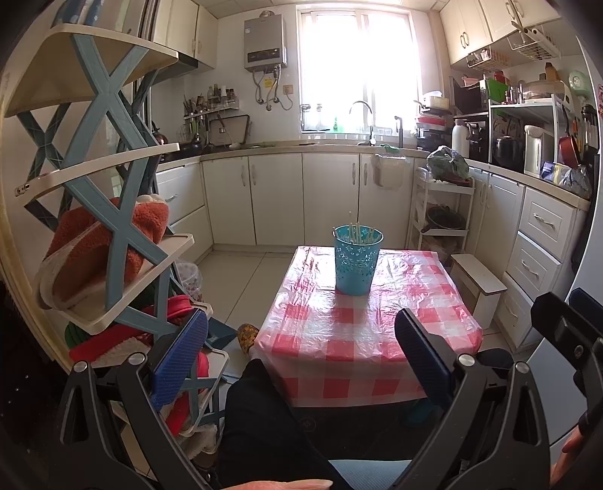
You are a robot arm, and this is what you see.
distance camera to the surface at (425, 232):
1.22 meters
sensor-to-surface at (274, 151) distance:
1.45 meters
the surface at (302, 140) distance from lens:
1.86 meters
the surface at (206, 191) observed depth:
1.62 meters
direct distance the surface at (390, 395)–the surface at (274, 151):
1.46 meters
